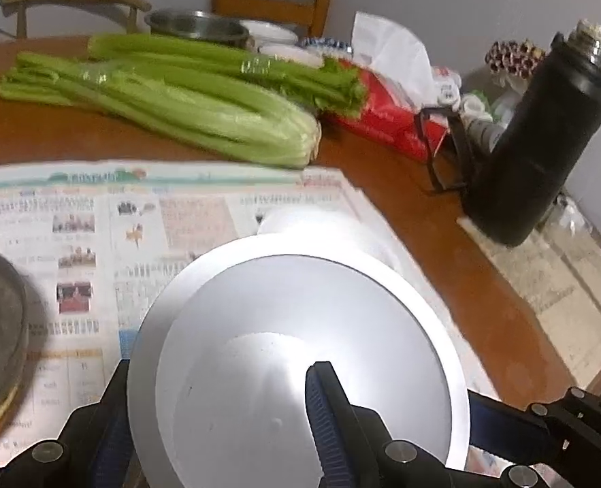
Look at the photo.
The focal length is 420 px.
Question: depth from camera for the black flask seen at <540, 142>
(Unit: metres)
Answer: 0.42 metres.

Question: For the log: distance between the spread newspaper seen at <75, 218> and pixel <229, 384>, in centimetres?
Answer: 24 centimetres.

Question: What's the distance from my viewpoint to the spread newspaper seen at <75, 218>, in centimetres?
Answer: 31 centimetres.

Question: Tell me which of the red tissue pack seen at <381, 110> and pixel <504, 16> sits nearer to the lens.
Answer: The red tissue pack seen at <381, 110>.

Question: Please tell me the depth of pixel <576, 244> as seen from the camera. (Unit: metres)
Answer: 0.60 metres.

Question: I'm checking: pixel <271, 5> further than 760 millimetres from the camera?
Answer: Yes.

